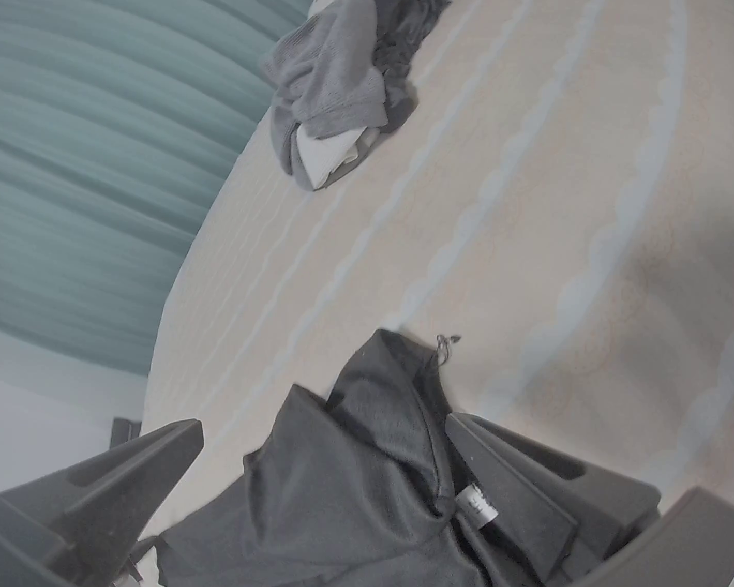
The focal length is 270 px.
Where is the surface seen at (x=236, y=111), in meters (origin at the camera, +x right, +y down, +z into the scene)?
(-0.635, -0.942, 1.098)

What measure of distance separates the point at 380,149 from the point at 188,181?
1.449m

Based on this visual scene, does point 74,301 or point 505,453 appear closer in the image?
point 505,453

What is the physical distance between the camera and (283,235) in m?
0.342

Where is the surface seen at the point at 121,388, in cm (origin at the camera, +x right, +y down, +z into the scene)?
(-210.8, 86.6, 166.7)

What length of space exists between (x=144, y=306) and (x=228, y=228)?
1570 mm

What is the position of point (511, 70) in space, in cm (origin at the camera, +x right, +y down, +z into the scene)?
(12.2, -17.3, 16.4)

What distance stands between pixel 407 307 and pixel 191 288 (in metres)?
0.845

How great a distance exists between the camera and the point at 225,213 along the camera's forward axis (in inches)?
29.01

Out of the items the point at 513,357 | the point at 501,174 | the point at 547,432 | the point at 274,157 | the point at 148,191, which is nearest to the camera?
the point at 547,432

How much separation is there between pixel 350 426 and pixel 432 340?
7.3 centimetres

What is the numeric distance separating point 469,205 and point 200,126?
1502 millimetres

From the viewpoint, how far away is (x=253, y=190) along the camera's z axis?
55.9 cm

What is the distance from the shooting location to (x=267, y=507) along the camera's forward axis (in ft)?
0.621

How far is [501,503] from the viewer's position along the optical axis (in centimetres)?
6.4

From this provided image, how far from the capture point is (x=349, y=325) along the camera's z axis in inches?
8.12

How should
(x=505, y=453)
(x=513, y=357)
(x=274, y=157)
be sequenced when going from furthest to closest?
1. (x=274, y=157)
2. (x=513, y=357)
3. (x=505, y=453)

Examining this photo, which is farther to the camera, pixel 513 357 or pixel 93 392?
pixel 93 392

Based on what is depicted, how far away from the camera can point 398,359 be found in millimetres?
157

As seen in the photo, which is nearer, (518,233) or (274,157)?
(518,233)

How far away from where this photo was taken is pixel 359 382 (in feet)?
0.537

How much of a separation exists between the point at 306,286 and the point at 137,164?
1.534 meters

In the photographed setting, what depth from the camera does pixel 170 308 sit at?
105.7cm
